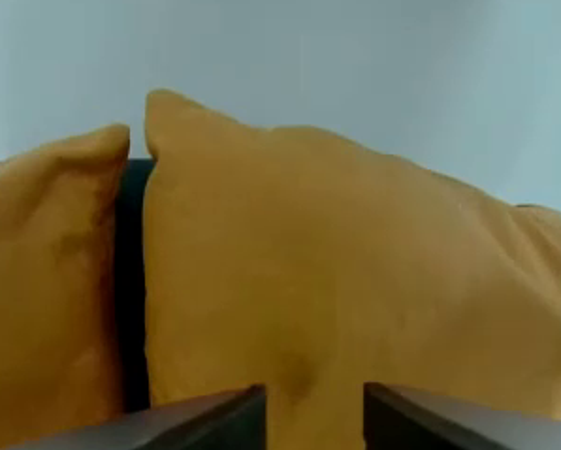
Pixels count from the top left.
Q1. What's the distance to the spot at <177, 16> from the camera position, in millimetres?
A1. 207 mm.

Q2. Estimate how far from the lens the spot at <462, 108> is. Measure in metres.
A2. It's 0.284 m away.

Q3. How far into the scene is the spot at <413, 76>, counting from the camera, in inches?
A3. 10.2 in or so.

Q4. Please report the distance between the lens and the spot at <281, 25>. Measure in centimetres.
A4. 22.1 cm from the camera.

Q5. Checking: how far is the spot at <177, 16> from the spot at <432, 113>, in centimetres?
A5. I get 27.1 cm.

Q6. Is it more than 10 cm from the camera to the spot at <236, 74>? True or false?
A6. True.

